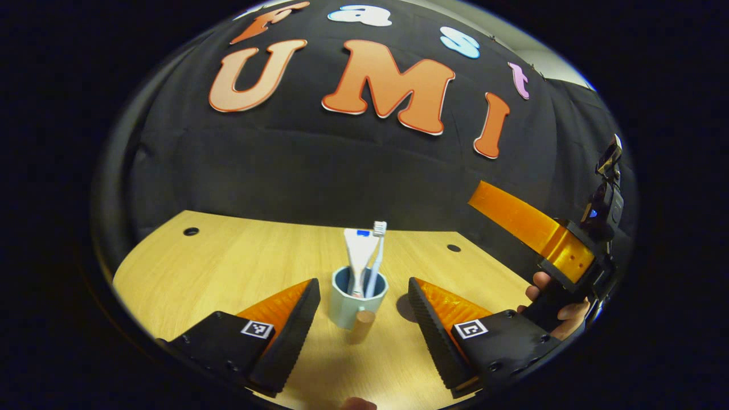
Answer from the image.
Which is nearest the camera out of the wooden desktop at 239,262 and the white toothpaste tube at 359,253?
From the camera's viewpoint, the closer of the wooden desktop at 239,262 and the white toothpaste tube at 359,253 is the white toothpaste tube.
Next: the wooden handle at 363,323 or the pale blue cup at 348,302, which is closer to the camera?
Between the wooden handle at 363,323 and the pale blue cup at 348,302, the one closer to the camera is the wooden handle.
The spot at pixel 318,211 and the spot at pixel 279,152: which is further from the camera?
Of the two, the spot at pixel 318,211 and the spot at pixel 279,152, the farther is the spot at pixel 318,211.
Work out which of the spot at pixel 391,175 and the spot at pixel 263,254 is closer to the camera.
Of the spot at pixel 391,175 and the spot at pixel 263,254, the shallower in depth is the spot at pixel 263,254.
Depth to the spot at pixel 486,105, please. (in inches)
From the viewpoint of this photo, the spot at pixel 486,105 is 18.9 inches away.
